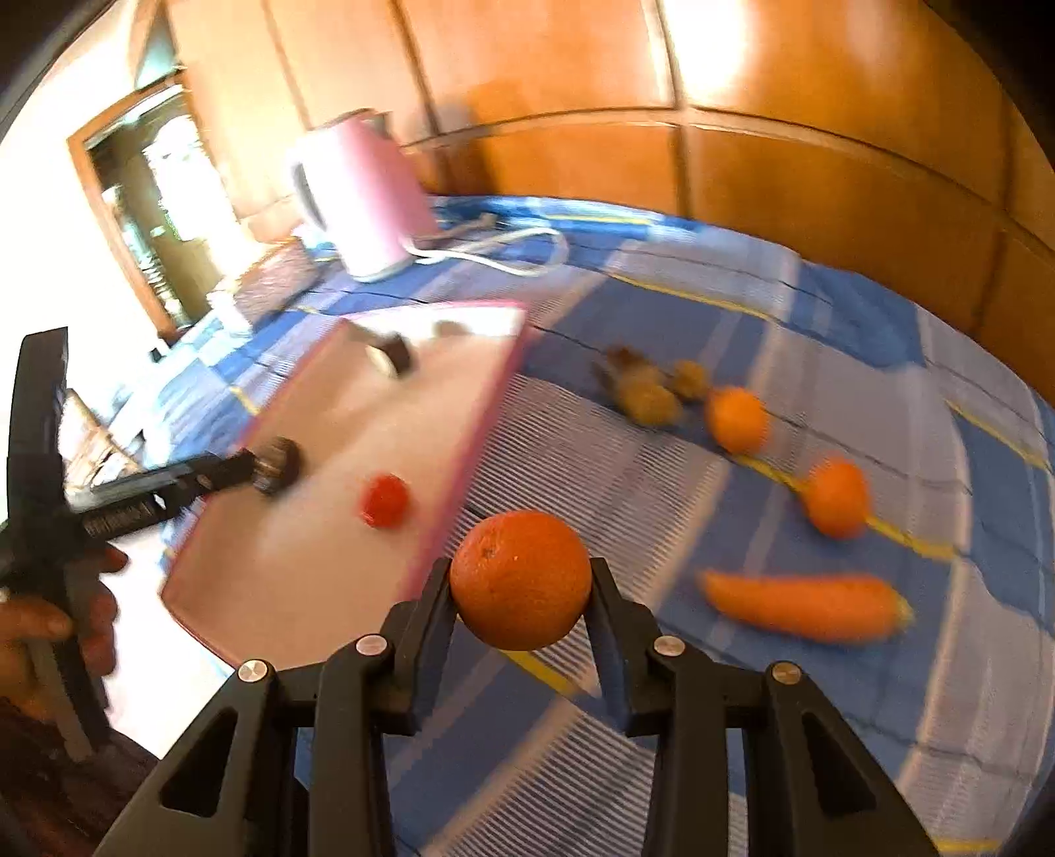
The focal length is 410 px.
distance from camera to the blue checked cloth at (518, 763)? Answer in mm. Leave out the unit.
132
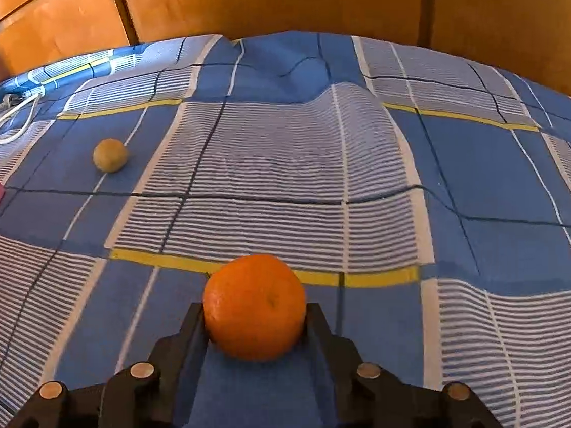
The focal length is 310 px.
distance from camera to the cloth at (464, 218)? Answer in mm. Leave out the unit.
149
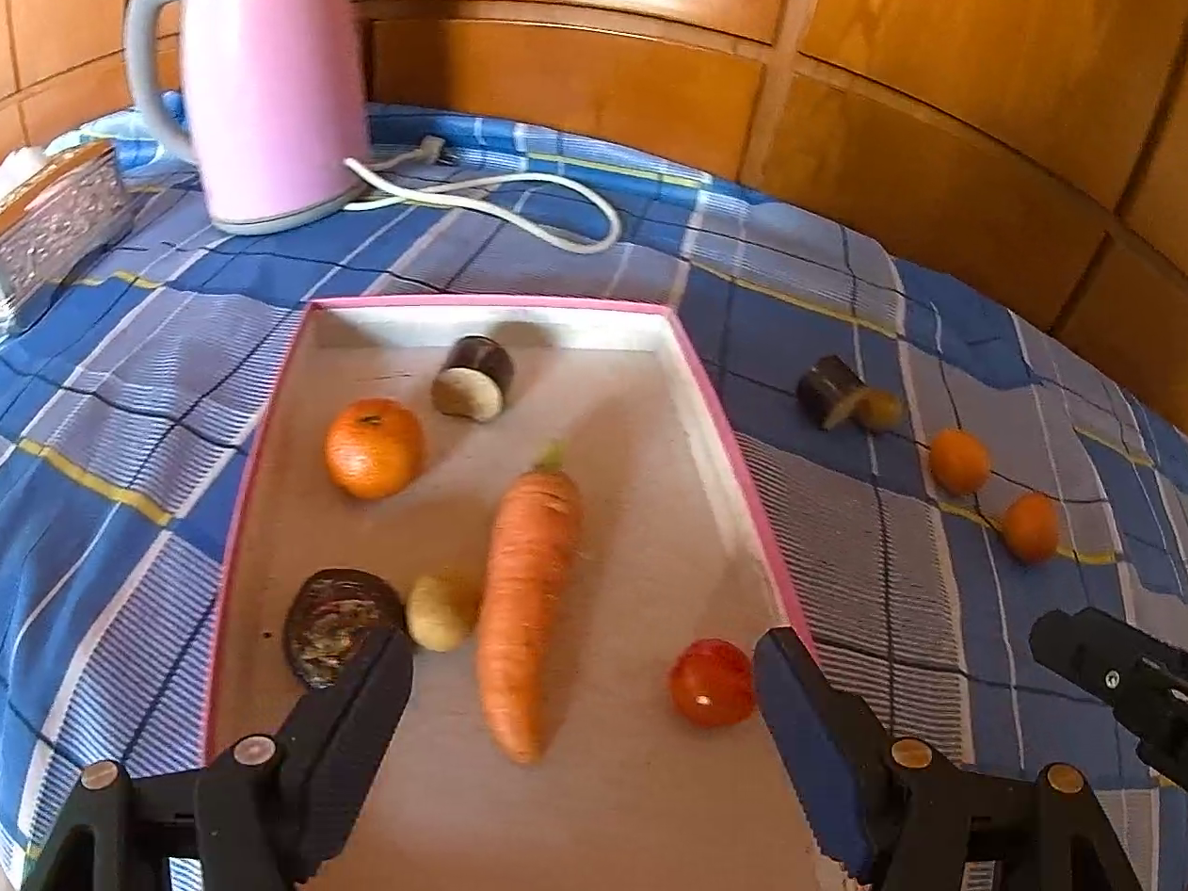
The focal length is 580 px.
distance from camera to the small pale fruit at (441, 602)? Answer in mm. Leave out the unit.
174
